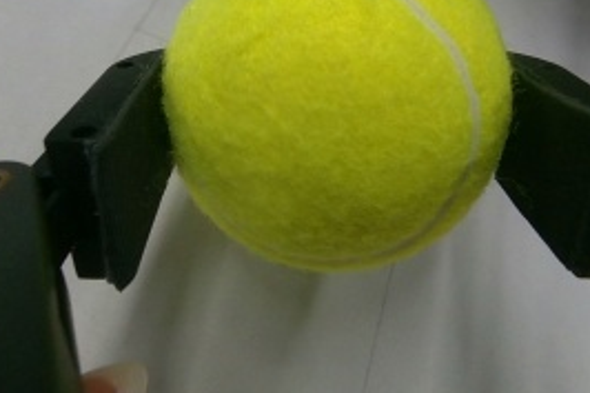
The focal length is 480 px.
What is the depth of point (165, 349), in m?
0.108
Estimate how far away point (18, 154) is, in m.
0.119
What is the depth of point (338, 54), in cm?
6.0
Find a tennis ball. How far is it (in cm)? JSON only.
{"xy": [336, 76], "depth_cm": 6.1}
